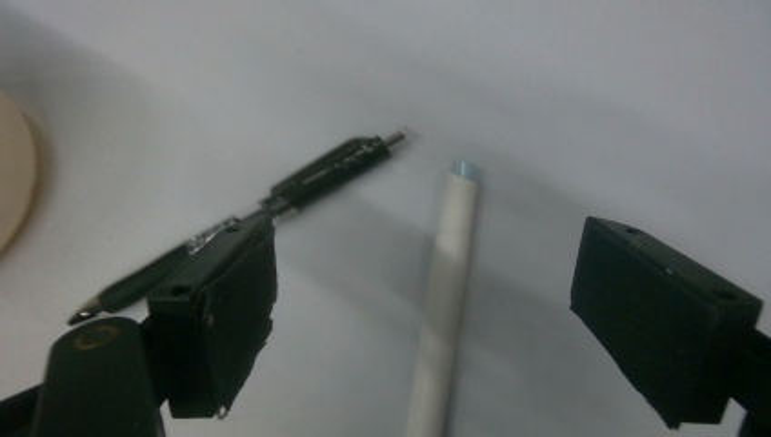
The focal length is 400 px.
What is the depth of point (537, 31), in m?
0.171
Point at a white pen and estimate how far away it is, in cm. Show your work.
Position in the image: (444, 292)
Edges: (426, 298), (464, 303)
Size in the image = √((464 − 426)² + (303 − 298)²) = 38 px
True size ≈ 1.4 cm
Depth = focal length × true size / size in the image = 400 × 1.4 / 38 = 14.7 cm
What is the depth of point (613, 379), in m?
0.140
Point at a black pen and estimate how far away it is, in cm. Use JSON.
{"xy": [273, 201], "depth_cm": 15.4}
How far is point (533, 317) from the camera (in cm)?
14.6
